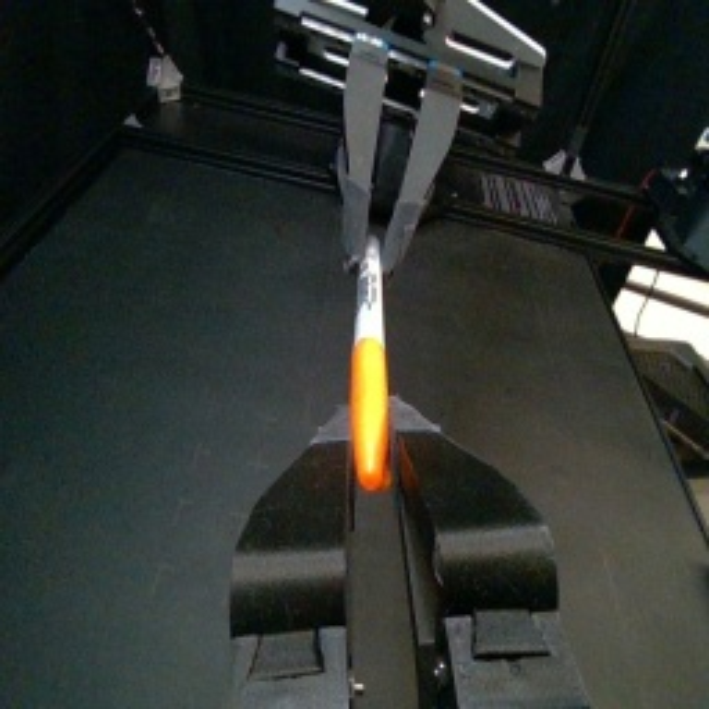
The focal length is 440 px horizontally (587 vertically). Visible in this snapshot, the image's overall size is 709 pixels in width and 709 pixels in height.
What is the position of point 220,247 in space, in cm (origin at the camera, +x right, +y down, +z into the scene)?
(-17.5, -10.9, 56.5)

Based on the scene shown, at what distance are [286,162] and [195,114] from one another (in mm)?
219

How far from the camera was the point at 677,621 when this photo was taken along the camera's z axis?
365 millimetres

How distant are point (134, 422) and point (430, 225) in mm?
475

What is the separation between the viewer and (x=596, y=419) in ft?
1.608

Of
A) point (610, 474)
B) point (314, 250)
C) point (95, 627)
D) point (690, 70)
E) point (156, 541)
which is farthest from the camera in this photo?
point (690, 70)

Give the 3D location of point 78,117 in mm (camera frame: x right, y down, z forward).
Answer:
(-386, -254, 601)

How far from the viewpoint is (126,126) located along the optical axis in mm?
685

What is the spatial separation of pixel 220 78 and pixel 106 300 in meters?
0.504

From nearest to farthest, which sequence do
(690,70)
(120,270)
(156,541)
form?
1. (156,541)
2. (120,270)
3. (690,70)

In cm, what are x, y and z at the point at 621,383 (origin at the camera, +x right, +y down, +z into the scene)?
(33.2, 2.2, 53.3)

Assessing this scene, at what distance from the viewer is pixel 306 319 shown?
511 mm

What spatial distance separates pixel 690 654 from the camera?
13.80 inches

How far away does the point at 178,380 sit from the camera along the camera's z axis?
16.95 inches

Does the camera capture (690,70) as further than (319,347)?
Yes

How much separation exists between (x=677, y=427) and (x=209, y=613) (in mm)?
812

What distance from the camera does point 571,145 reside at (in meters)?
0.806

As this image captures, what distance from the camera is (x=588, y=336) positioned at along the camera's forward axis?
0.578m

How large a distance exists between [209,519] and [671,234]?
0.807 m

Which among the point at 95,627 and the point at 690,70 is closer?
the point at 95,627

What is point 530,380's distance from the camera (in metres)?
0.510

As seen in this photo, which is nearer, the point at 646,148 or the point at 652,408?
the point at 652,408

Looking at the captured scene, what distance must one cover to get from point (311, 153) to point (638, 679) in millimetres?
693
